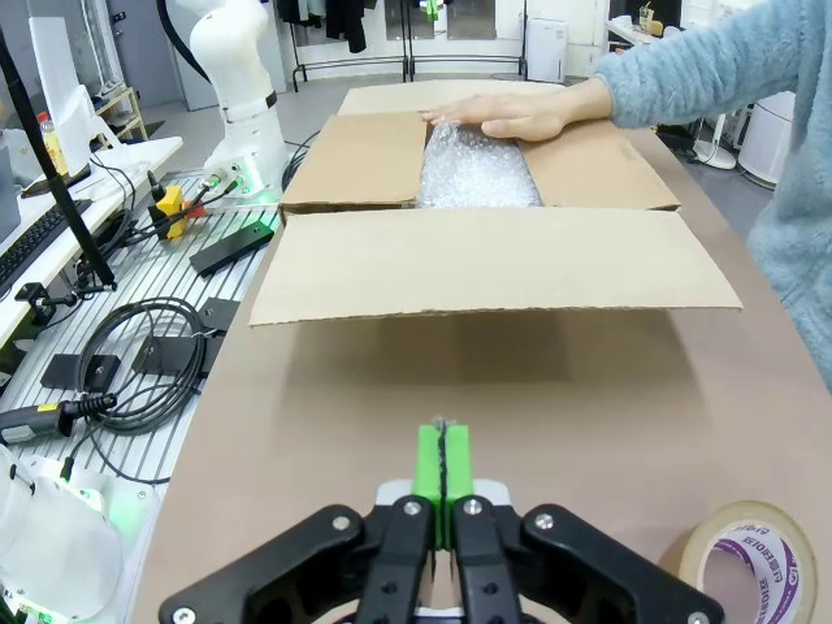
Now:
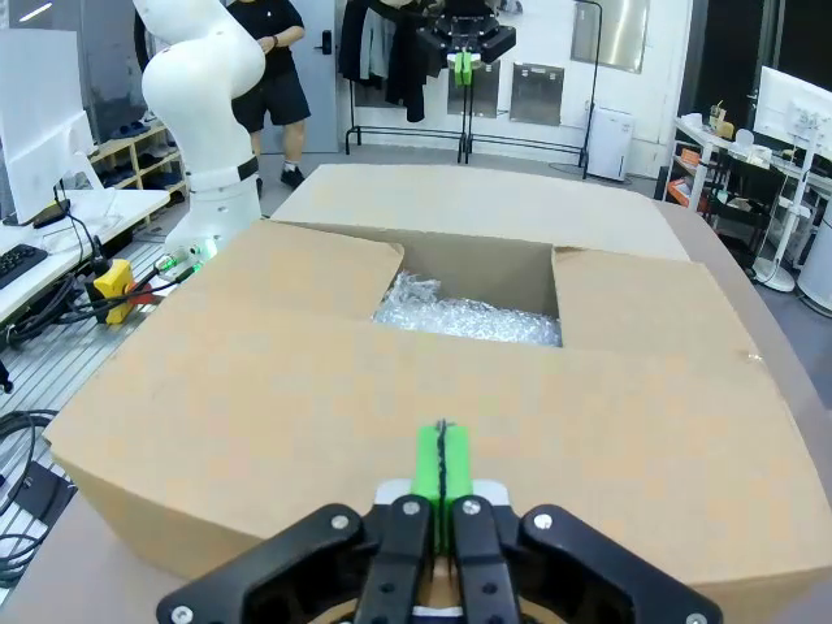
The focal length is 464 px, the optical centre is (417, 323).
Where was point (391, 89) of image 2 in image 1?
[331, 25]
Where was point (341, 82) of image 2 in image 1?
[282, 26]
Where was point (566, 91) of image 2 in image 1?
[498, 6]
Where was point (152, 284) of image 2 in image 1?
[204, 198]
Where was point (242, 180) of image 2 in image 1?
[269, 108]
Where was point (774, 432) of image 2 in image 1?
[637, 170]
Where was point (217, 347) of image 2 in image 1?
[359, 162]
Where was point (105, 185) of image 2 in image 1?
hidden
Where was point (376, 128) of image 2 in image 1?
[320, 63]
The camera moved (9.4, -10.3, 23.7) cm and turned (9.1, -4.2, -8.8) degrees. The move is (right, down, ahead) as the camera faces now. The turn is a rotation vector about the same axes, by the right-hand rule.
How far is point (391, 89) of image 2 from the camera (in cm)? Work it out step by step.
Same point in image 1: (331, 25)
Lens distortion: too large to triangulate
Depth by eye ≈ 351.0 cm
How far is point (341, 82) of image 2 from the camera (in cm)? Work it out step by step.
Same point in image 1: (282, 26)
Lens distortion: too large to triangulate
Depth by eye ≈ 357.3 cm
